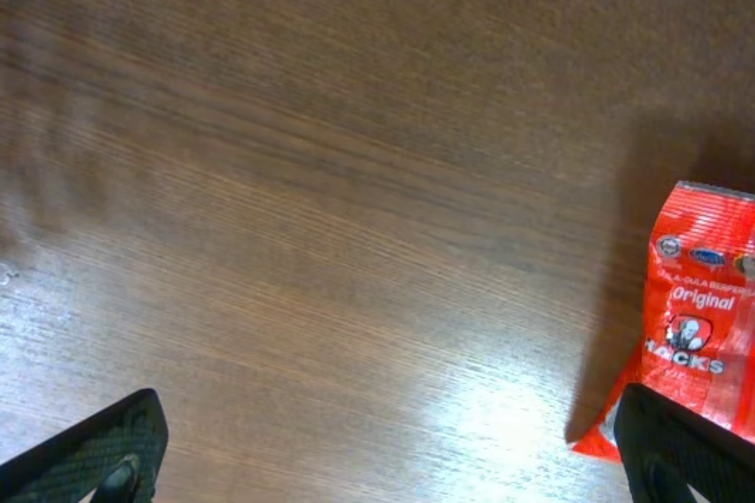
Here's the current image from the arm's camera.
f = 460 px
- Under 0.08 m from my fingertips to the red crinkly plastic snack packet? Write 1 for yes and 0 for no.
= 0
